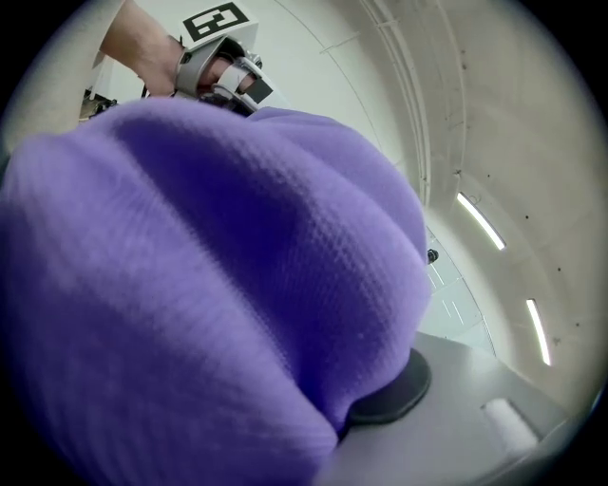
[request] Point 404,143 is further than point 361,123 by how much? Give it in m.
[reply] 0.3 metres
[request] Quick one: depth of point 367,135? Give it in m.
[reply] 1.9 metres
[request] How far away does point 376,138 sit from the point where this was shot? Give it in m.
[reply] 2.0 metres
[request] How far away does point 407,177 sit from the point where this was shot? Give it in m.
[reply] 2.7 metres
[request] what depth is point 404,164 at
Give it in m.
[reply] 2.5 metres
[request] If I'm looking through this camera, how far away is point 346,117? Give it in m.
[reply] 1.7 metres
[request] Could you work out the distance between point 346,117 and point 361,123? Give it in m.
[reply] 0.3 metres
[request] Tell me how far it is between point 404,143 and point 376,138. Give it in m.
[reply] 0.7 metres
